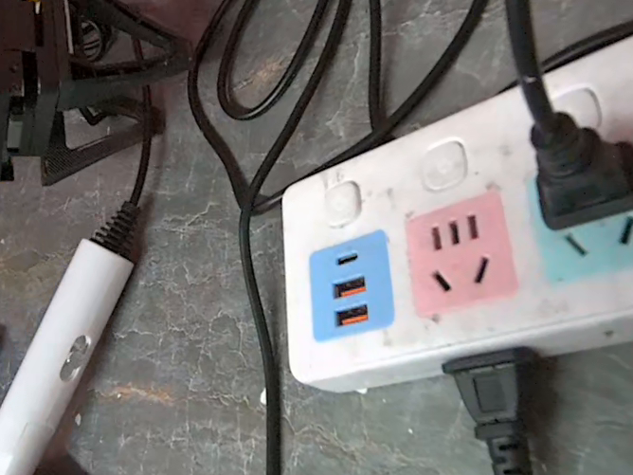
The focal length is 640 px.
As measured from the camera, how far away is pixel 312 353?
0.24 m

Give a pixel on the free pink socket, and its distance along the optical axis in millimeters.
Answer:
[461, 257], 214 millimeters

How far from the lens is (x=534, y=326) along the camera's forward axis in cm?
19.5

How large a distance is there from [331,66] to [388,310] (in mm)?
139

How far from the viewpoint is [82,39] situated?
0.996 ft

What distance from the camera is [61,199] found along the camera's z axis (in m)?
0.44

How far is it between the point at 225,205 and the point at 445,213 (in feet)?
0.48

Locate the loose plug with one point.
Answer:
(492,390)

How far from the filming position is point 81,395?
364mm

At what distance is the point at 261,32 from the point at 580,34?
0.17 m

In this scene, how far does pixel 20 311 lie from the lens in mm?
433

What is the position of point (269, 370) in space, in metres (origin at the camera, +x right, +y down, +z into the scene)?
(-0.023, 0.054, 0.281)

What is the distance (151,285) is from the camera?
353mm

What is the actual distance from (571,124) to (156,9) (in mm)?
344

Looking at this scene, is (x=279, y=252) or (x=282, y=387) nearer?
(x=282, y=387)

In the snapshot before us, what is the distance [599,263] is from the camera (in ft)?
0.62

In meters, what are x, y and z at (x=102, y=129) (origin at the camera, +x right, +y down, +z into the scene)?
(-0.143, -0.067, 0.407)

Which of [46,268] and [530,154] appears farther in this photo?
[46,268]
